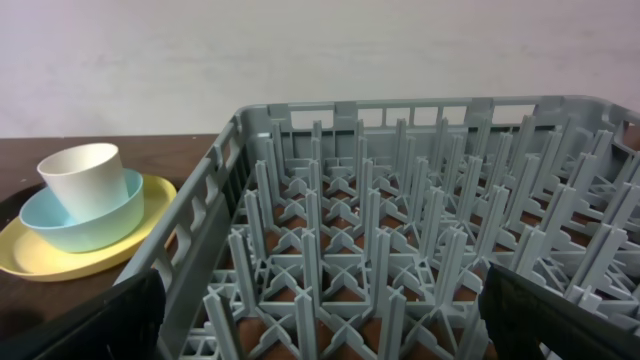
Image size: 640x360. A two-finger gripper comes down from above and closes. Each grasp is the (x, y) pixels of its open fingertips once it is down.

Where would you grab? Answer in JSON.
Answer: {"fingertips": [[573, 253], [630, 260]]}

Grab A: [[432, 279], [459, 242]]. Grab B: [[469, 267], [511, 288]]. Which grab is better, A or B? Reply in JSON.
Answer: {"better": "A", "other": "finger_hits_object"}

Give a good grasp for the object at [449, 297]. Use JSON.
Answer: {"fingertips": [[435, 277], [466, 248]]}

